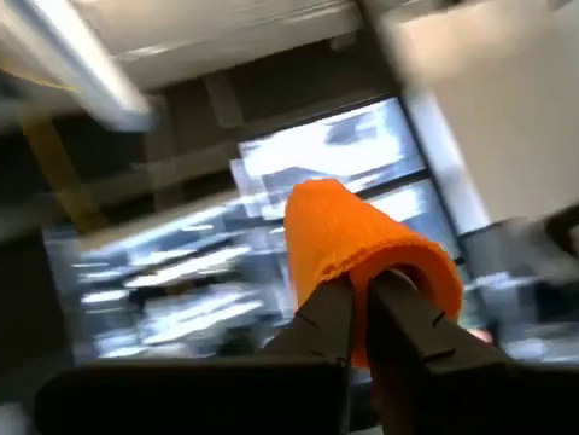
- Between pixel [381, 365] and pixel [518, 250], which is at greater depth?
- Pixel [518, 250]
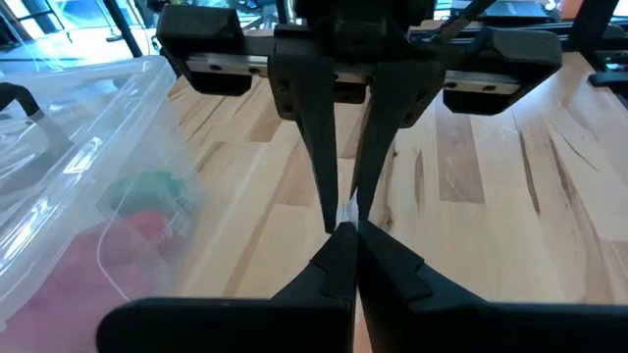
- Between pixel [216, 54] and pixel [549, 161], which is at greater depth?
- Pixel [549, 161]
